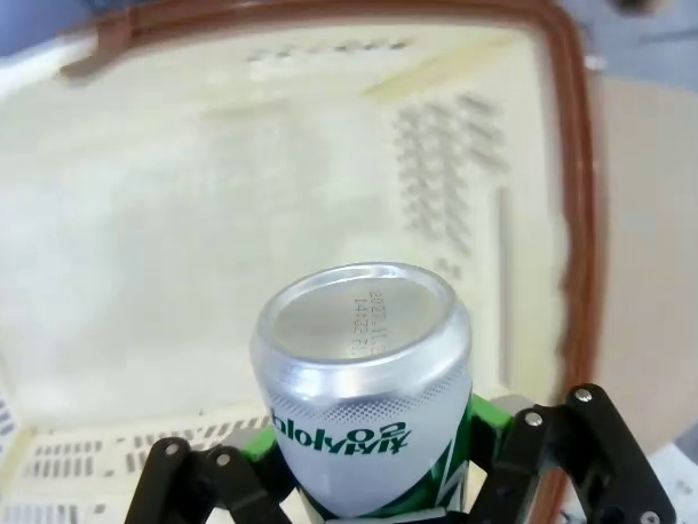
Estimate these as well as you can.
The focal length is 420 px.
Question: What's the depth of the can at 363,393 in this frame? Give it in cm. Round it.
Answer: 8 cm

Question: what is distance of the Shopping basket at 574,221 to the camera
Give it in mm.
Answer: 124 mm

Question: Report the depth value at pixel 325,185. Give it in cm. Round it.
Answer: 30 cm

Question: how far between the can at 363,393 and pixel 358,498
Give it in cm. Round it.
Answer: 4 cm

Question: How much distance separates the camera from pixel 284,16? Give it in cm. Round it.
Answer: 10 cm

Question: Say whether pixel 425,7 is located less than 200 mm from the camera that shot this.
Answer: Yep

